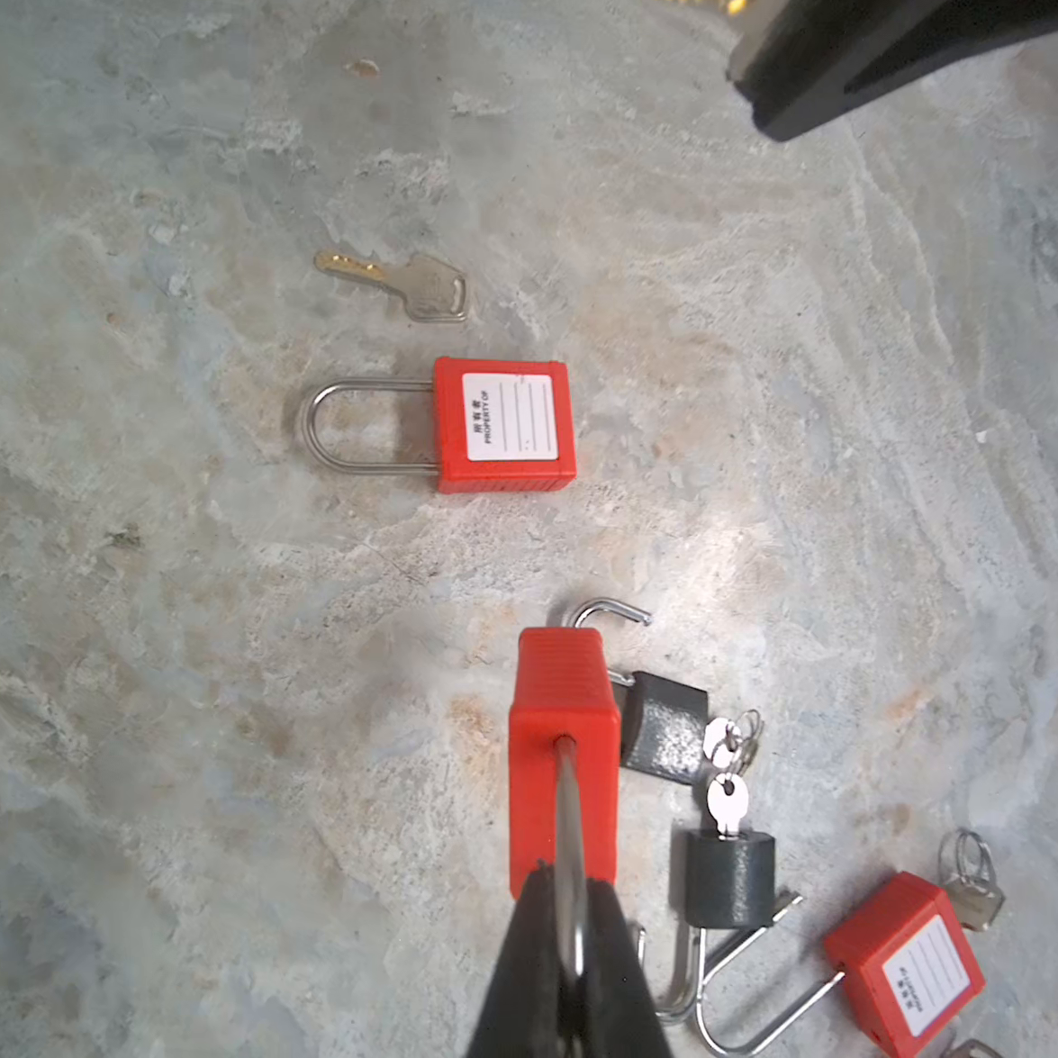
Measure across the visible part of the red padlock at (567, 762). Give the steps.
Real size ≈ 2.0 cm
Edges: (508, 762), (619, 762)
Size in the image = 619 − 508 = 111 px
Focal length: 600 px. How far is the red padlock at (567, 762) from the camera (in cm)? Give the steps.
Distance from the camera = focal length × real size / size in the image = 600 × 2.0 / 111 = 10.8 cm
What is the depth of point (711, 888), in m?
0.210
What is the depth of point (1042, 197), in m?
0.324
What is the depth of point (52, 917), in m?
0.165
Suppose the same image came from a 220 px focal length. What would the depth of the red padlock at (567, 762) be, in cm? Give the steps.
Distance from the camera = focal length × real size / size in the image = 220 × 2.0 / 111 = 4.0 cm
